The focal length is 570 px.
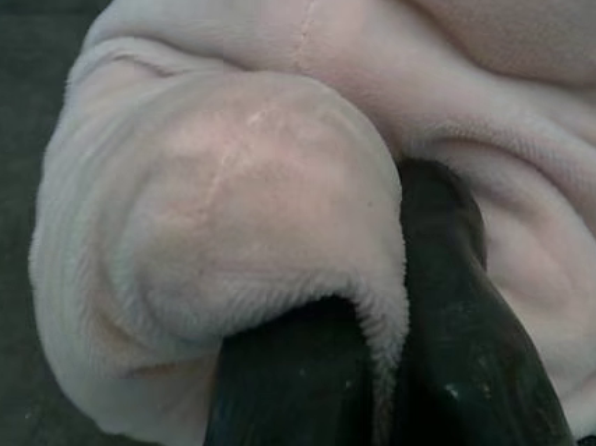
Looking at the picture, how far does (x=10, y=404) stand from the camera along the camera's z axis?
0.285m

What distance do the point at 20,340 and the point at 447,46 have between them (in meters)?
0.284

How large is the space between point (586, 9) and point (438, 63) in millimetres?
22

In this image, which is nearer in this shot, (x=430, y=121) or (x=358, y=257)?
(x=358, y=257)

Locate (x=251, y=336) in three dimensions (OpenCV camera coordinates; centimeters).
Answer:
(-0.4, 1.1, 5.5)

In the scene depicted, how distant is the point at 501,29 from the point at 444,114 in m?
0.015

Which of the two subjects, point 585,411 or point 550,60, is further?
point 585,411

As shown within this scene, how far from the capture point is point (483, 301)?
58 millimetres

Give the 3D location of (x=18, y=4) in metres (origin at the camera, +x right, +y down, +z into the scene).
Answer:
(-0.227, -0.178, 0.453)

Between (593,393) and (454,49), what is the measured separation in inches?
2.85

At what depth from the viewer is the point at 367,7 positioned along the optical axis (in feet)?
0.280

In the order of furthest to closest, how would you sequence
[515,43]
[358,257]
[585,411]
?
1. [585,411]
2. [515,43]
3. [358,257]

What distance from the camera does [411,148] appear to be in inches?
3.59

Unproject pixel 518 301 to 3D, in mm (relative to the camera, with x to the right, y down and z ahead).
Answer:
(37, 13, 94)

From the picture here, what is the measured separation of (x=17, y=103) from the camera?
1.269ft

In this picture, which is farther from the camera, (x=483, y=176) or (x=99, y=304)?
(x=483, y=176)

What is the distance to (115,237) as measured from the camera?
2.45 inches

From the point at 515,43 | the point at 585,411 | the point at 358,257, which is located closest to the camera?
the point at 358,257

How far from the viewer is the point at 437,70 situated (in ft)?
0.283

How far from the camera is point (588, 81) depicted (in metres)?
0.087

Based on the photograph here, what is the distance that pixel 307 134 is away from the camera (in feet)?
0.226

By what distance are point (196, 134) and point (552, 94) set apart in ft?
0.192

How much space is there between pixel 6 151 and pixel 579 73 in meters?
0.358
